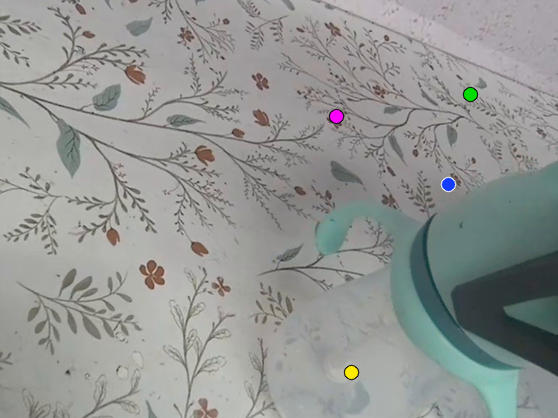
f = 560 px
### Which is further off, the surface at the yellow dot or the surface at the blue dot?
The surface at the blue dot.

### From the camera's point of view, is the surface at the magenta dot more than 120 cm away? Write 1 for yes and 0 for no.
0

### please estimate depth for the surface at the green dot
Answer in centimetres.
~64.1 cm.

